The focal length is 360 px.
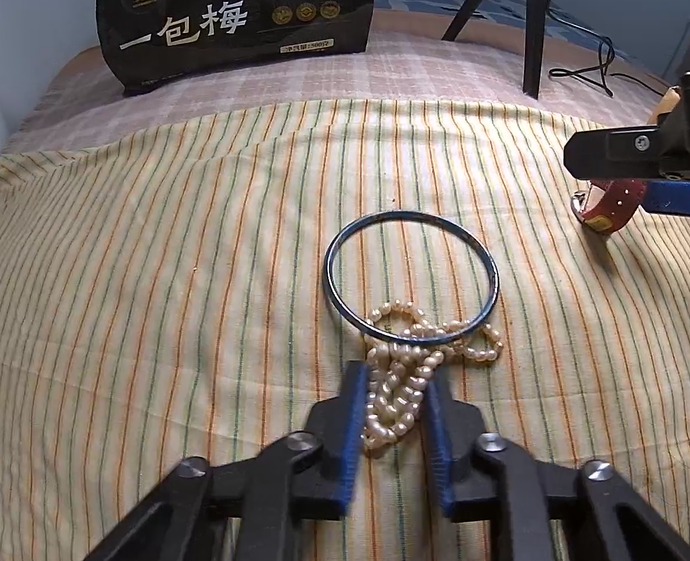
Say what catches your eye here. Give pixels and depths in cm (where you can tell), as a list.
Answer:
- blue bangle (411, 279)
- striped cloth (160, 277): 14.1 cm
- cream pearl necklace (409, 370)

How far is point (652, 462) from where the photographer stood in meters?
0.091

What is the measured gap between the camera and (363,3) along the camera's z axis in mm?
238

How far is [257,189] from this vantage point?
0.550 ft

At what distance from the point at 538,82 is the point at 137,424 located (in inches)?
14.38

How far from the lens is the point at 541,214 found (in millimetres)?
162

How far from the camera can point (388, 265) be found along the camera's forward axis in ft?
0.476

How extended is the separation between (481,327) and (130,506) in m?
0.149

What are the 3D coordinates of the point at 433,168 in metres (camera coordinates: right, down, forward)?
(0.045, -0.059, 0.177)

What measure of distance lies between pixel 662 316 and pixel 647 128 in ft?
0.354

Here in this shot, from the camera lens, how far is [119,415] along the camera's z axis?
4.27 inches

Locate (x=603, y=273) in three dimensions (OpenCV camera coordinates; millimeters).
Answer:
(125, -4, 142)

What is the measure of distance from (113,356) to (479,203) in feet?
0.591

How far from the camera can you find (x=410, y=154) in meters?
0.182

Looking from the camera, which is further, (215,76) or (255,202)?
(215,76)

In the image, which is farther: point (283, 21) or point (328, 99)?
point (283, 21)

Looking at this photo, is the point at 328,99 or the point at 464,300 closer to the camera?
the point at 464,300

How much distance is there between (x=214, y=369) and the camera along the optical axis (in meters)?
0.120
